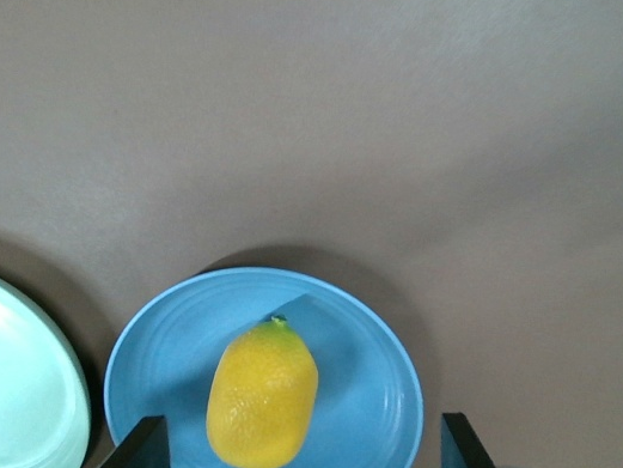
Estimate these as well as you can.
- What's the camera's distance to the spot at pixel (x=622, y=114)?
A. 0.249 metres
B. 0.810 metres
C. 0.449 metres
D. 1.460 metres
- A.
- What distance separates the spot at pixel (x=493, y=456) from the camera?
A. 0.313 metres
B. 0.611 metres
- A.
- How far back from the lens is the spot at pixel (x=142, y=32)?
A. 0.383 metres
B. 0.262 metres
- B.
